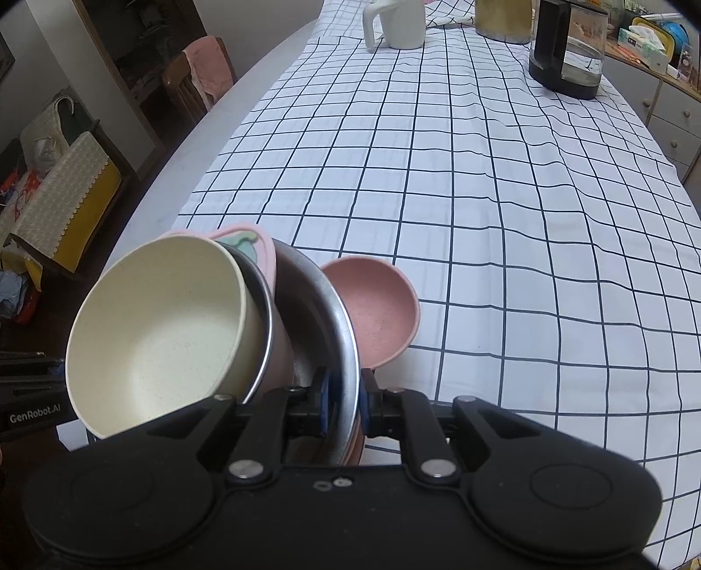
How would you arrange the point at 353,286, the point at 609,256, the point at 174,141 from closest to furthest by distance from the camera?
the point at 353,286 → the point at 609,256 → the point at 174,141

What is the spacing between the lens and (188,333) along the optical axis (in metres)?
0.161

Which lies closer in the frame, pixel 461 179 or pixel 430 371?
pixel 430 371

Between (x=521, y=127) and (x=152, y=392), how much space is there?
46.3 centimetres

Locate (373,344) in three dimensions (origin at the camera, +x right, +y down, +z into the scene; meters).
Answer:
(0.016, 0.027, 0.187)

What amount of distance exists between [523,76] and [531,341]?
1.584ft

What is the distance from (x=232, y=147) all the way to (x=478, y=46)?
543mm

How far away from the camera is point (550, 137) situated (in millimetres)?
315

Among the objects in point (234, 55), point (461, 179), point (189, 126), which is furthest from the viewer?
point (234, 55)

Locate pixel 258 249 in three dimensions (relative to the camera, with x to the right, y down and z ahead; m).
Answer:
(-0.043, -0.024, 0.159)

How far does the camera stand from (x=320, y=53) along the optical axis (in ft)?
1.793

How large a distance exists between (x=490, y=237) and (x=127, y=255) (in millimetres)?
270

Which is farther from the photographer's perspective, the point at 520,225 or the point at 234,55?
the point at 234,55

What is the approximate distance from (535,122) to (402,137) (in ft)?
0.626

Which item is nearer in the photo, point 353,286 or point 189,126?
point 353,286

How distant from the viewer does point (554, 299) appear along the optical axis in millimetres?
225

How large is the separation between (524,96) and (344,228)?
14.68 inches

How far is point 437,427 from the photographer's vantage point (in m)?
0.074

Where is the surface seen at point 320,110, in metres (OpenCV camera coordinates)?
(-0.035, -0.267, 0.410)

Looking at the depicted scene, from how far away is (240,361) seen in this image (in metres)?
0.113

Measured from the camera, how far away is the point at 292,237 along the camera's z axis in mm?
300

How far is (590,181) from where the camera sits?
0.276 m

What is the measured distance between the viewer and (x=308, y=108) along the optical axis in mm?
420
